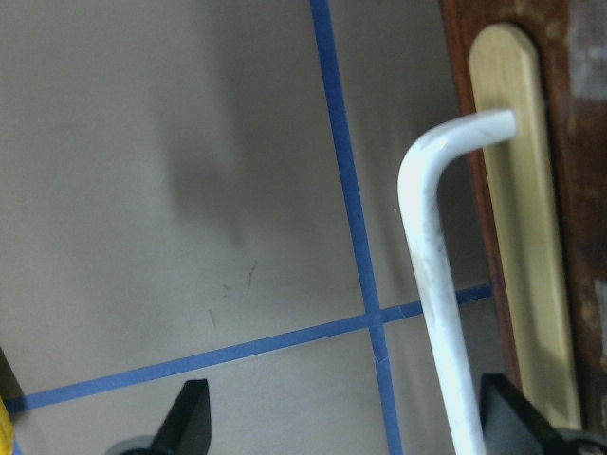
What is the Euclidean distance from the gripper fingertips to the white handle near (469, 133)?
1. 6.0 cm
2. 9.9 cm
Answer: 2. 9.9 cm
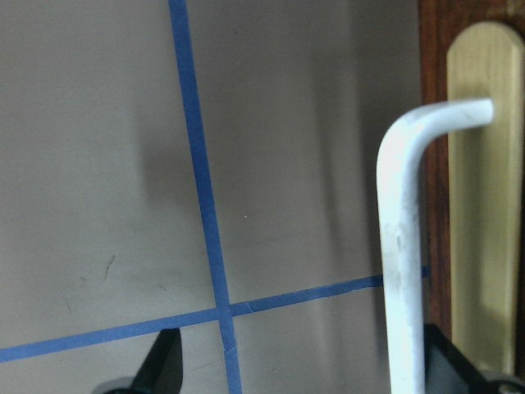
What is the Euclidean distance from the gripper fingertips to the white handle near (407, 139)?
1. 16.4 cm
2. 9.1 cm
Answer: 2. 9.1 cm
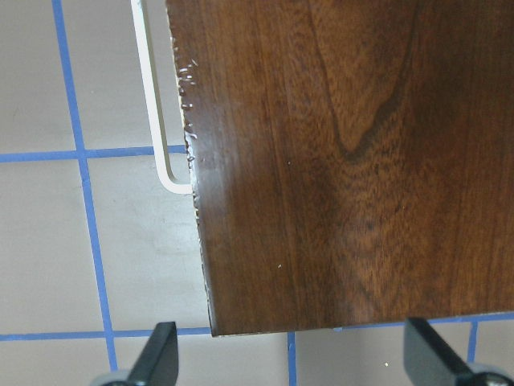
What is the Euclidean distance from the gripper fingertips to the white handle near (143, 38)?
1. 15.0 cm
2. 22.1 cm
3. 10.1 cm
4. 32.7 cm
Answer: 2. 22.1 cm
